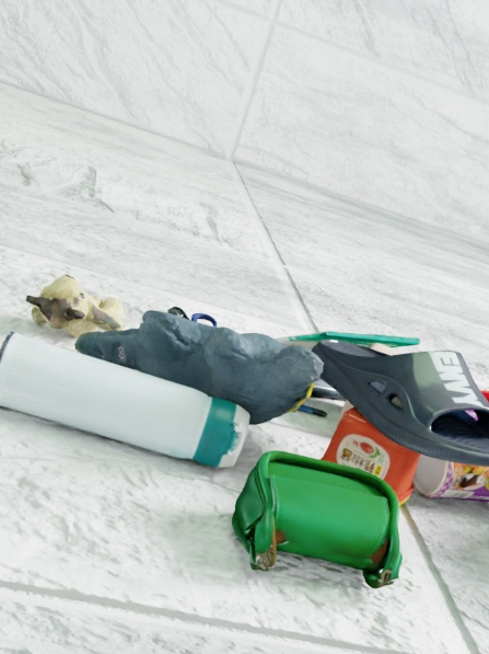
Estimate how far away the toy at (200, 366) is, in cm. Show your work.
Edge pixels: (83, 334), (302, 401)
True size ~ 22.5 cm
Apparent size = sqrt((302 - 83)**2 + (401 - 334)**2) = 229 px
Focal length ~ 1000 px
Depth = focal length * true size / apparent size = 1000 * 22.5 / 229 = 98.3 cm
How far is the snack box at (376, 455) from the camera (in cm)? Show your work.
Edge pixels: (334, 432), (414, 477)
True size ~ 9.1 cm
Apparent size = sqrt((414 - 334)**2 + (477 - 432)**2) = 92 px
Depth = focal length * true size / apparent size = 1000 * 9.1 / 92 = 98.9 cm
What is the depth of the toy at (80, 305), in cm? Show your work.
Edge pixels: (29, 296), (121, 329)
True size ~ 10.8 cm
Apparent size = sqrt((121 - 29)**2 + (329 - 296)**2) = 98 px
Depth = focal length * true size / apparent size = 1000 * 10.8 / 98 = 110.2 cm
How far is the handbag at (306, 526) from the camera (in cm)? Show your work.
Edge pixels: (231, 519), (399, 519)
True size ~ 13.7 cm
Apparent size = 399 - 231 = 168 px
Depth = focal length * true size / apparent size = 1000 * 13.7 / 168 = 81.5 cm
